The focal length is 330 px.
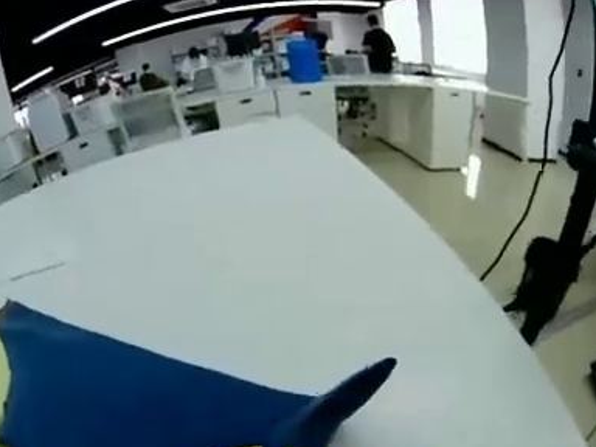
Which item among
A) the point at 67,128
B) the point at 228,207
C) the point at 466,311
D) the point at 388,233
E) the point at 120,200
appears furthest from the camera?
the point at 67,128

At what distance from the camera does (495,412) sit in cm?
15.2

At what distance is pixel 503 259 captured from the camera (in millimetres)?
1580

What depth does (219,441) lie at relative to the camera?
0.149 m

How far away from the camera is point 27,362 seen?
0.192 m

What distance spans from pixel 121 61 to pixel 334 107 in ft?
16.036

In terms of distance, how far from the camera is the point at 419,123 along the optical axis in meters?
2.608

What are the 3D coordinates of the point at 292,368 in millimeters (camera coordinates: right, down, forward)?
(-2, 91, 193)

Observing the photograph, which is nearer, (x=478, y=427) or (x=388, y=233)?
(x=478, y=427)

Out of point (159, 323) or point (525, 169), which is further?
point (525, 169)

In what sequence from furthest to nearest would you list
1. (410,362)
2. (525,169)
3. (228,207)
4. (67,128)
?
(525,169) > (67,128) > (228,207) > (410,362)

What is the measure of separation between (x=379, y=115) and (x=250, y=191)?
10.631ft

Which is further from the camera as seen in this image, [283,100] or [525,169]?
[525,169]

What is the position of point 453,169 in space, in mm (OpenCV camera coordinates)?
(1356, -522, 2646)

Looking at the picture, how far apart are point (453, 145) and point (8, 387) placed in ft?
9.710

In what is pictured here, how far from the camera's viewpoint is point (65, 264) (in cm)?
32.1

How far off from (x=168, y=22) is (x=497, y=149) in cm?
551.9

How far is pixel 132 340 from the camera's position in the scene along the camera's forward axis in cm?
21.7

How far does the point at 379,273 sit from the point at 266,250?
0.340 feet

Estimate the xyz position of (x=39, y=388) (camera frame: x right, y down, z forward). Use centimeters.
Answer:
(-19.8, 11.7, 17.1)

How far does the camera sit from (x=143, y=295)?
0.259 m

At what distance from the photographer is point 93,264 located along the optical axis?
0.309m

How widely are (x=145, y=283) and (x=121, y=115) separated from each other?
7.009ft
